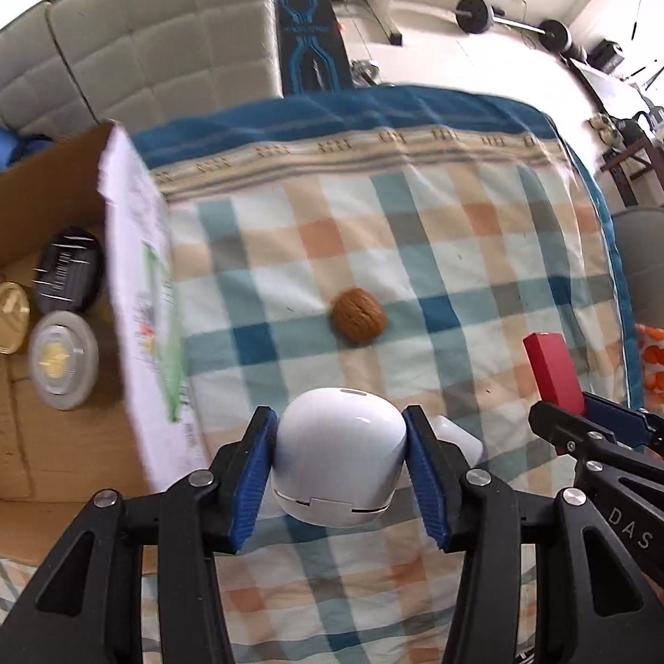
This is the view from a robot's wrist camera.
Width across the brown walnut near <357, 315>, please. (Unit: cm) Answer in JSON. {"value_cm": 4.2}
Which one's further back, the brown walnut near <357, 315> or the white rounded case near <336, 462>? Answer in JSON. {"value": "brown walnut"}
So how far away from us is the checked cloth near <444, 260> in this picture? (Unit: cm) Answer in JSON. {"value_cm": 25.9}
